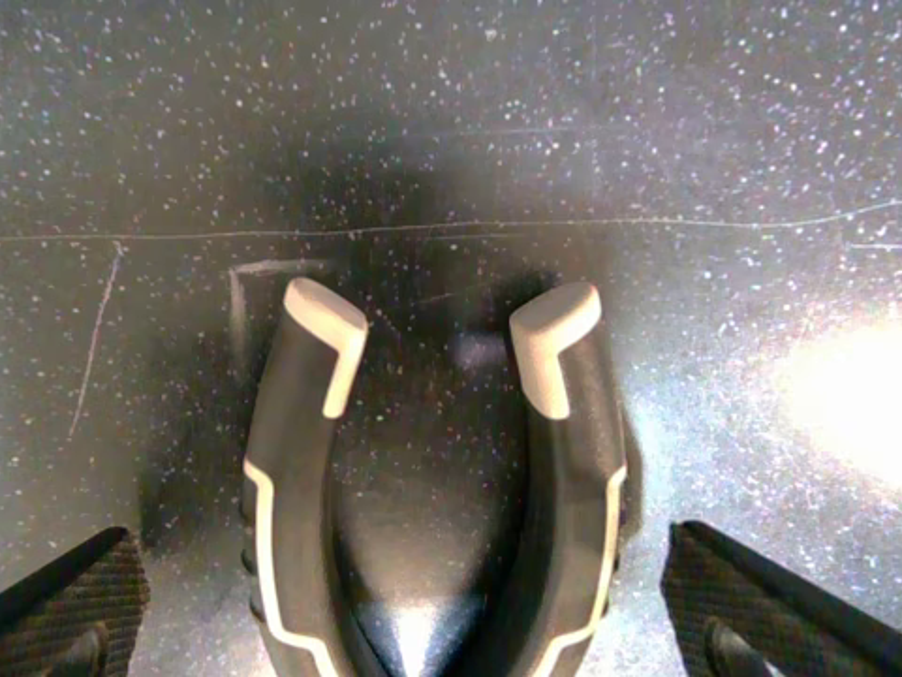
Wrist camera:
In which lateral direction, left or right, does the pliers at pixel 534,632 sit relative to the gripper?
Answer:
Right
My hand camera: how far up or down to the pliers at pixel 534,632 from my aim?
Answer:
Down 0.6 cm
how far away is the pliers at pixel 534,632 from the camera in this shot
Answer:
9.3 cm
